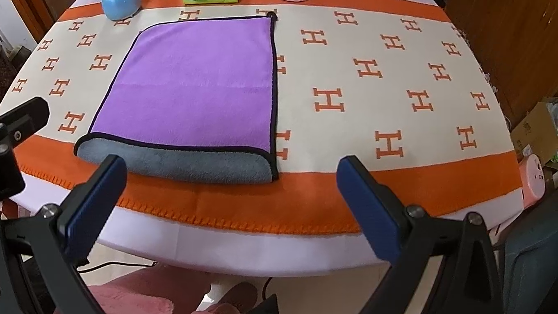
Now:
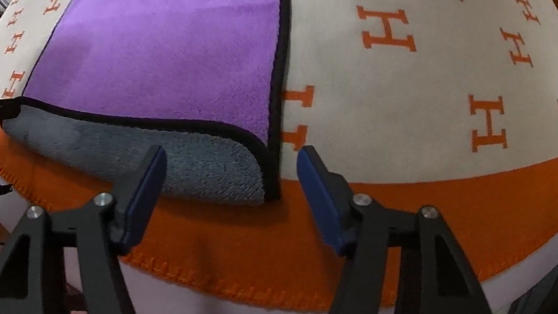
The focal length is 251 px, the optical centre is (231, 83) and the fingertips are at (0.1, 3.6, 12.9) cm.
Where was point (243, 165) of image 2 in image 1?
[262, 165]
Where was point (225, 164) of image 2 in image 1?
[253, 165]
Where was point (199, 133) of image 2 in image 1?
[238, 152]
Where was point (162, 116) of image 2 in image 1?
[216, 145]
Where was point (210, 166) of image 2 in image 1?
[246, 166]
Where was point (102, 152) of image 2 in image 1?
[182, 165]
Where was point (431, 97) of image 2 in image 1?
[352, 133]
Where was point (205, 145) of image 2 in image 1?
[242, 157]
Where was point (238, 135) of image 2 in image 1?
[259, 152]
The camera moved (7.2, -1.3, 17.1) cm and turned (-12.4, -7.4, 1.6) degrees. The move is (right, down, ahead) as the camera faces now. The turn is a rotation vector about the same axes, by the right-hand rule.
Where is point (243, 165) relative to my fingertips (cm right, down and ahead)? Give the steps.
In image 1: (262, 165)
Lens distortion: small
With the camera's turn undone = (262, 165) rotated by (12.4, 7.4, -1.6) degrees = (295, 108)
Shift in y = 108 − 165 = -57 px
Pixels from centre = 108 − 83 = 25 px
Depth = (focal length × move down − pixels from centre × move ahead) / shift = (251 × (-1.3) − 25 × 17.1) / (-57) = (-326.3 − 427.5) / (-57) = -753.8 / (-57) = 13.2 cm
Right of the camera ≈ 0.7 cm
Down from the camera ≈ 4.5 cm
From the fingertips = (right, down, depth) − fingertips = (0.7, 4.5, 13.2) − (0.1, 3.6, 12.9) = (0.6, 0.9, 0.3) cm
Would the fingertips close on that exact spot? yes
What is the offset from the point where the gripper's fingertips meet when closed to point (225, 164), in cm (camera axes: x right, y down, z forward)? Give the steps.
In image 1: (253, 165)
Lens distortion: small
With the camera's turn undone = (253, 165) rotated by (12.4, 7.4, -1.6) degrees = (286, 108)
Shift in x = 286 − 225 = 61 px
Pixels from centre = 286 − 231 = 55 px
Depth = (focal length × move right − pixels from centre × move ahead) / shift = (251 × 7.2 − 55 × 17.1) / 61 = (1807.2 − 940.5) / 61 = 866.7 / 61 = 14.2 cm
Right of the camera ≈ -0.4 cm
Down from the camera ≈ 4.8 cm
From the fingertips = (right, down, depth) − fingertips = (-0.4, 4.8, 14.2) − (0.1, 3.6, 12.9) = (-0.5, 1.2, 1.3) cm
Would the fingertips close on that exact spot? maybe
